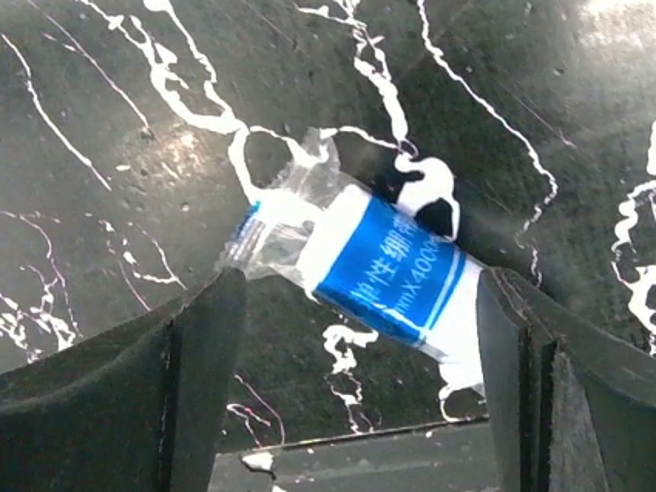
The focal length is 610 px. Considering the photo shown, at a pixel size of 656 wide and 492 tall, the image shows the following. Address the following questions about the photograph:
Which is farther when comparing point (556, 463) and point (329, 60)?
point (329, 60)

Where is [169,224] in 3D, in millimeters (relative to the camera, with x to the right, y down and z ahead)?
(-53, -8, 210)

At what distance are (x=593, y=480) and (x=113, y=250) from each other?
18.8cm

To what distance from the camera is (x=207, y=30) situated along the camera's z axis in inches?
6.61

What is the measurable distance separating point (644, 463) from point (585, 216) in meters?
0.129

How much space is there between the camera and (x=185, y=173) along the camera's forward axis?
0.197 m

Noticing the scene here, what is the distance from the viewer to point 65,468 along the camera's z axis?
2.66 inches

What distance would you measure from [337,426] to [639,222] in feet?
0.465

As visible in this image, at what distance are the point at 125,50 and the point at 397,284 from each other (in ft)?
0.336

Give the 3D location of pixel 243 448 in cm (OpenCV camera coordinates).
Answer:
(-3.6, 8.6, 27.0)

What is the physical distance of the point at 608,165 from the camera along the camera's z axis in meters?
0.162

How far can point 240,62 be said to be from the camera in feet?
0.561

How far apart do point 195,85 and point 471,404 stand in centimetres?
14.8

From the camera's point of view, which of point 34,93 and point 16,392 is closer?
point 16,392

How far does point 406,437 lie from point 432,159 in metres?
0.124

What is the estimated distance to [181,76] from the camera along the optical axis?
178mm

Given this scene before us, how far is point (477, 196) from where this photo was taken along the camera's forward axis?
0.177 m

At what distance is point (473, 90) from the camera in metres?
0.159

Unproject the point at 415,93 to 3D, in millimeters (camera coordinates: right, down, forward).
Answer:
(24, -42, 164)

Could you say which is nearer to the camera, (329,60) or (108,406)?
(108,406)

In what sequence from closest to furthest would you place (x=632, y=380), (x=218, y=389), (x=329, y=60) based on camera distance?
(x=632, y=380) → (x=218, y=389) → (x=329, y=60)

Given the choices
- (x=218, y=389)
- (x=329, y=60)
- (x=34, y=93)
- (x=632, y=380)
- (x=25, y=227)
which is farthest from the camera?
(x=25, y=227)

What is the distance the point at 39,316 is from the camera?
25.0 centimetres
